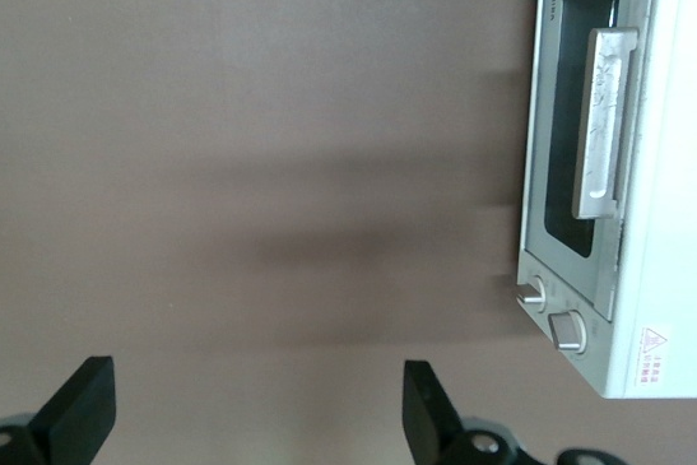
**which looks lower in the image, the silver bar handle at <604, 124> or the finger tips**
In the image, the finger tips appear lower than the silver bar handle at <604, 124>.

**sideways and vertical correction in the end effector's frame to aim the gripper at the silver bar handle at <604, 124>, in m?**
Move 0.225 metres right and 0.076 metres up.

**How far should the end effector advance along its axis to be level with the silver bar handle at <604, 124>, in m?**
Around 0.202 metres to go.

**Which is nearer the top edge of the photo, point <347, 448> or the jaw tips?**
The jaw tips are closer to the top edge than point <347, 448>.

